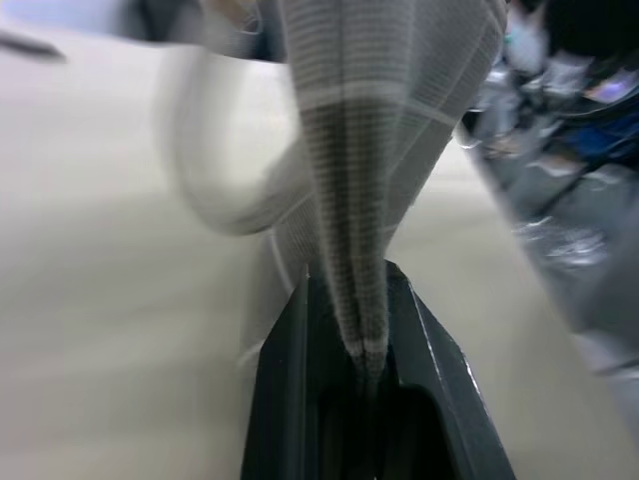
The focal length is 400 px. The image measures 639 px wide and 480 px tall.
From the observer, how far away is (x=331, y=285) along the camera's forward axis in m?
0.06

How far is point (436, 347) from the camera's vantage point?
62 millimetres

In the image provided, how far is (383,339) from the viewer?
0.06 meters

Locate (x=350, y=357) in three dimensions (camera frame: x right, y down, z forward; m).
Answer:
(0.005, 0.018, 0.061)

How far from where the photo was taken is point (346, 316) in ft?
0.20

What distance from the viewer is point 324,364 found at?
0.187 feet

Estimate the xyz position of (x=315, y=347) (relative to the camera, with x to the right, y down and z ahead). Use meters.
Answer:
(-0.001, 0.016, 0.059)

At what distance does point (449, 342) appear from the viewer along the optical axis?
6.5 cm

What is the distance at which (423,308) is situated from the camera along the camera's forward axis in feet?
0.23

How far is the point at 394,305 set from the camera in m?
0.07

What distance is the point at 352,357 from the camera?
0.06 meters

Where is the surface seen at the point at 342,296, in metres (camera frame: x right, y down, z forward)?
(0.004, 0.008, 0.060)
